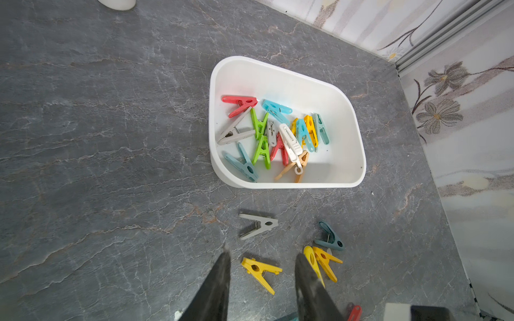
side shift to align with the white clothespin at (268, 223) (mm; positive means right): 11
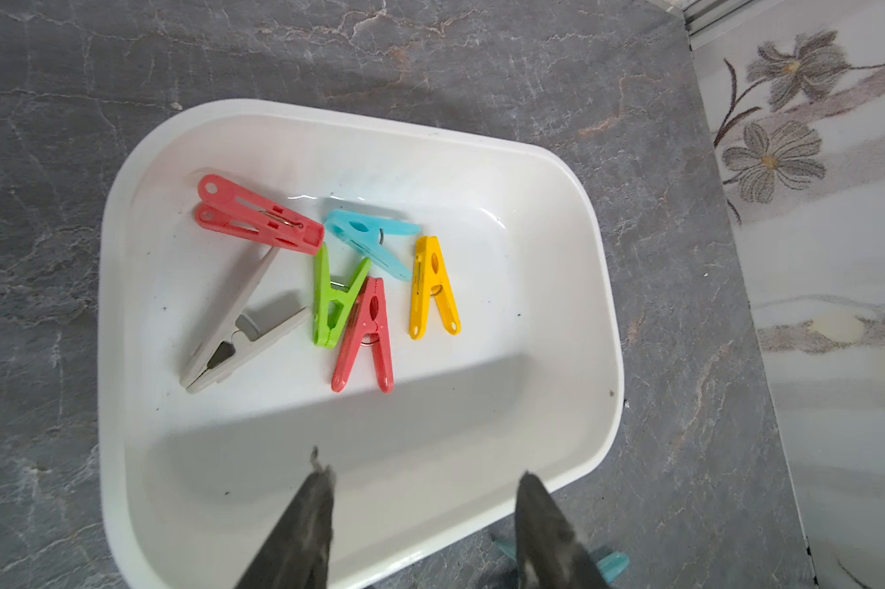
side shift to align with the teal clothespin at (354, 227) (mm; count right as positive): -34
